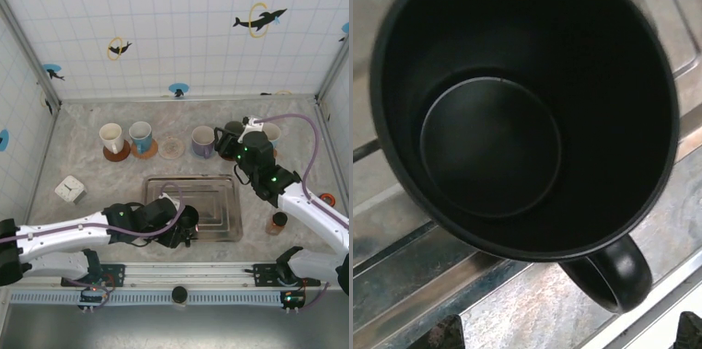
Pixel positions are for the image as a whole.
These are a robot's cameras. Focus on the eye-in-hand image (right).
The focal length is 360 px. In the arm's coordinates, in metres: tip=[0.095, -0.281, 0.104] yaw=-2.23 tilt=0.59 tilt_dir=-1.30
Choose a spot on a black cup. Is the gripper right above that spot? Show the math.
Black cup: at (524, 115)
Going straight down, the gripper lands at: (500, 271)
Gap right in the image ≈ 0.010 m
Gap up in the image ≈ 0.076 m
Image right, in the arm's axes = (cos(yaw), sin(yaw)) = (cos(-2.23), sin(-2.23)) = (-0.612, -0.790)
Image up, in the arm's axes = (-sin(yaw), cos(yaw)) = (0.790, -0.612)
Move = gap right · image right + gap up · image up = 0.010 · (-0.612, -0.790) + 0.076 · (0.790, -0.612) = (0.054, -0.054) m
New position = tip + move = (0.095, -0.281) + (0.054, -0.054) = (0.149, -0.335) m
Length of the move = √(0.054² + (-0.054)²) = 0.076 m
Lined up (within 0.02 m)? 0.076 ≥ 0.02, so no
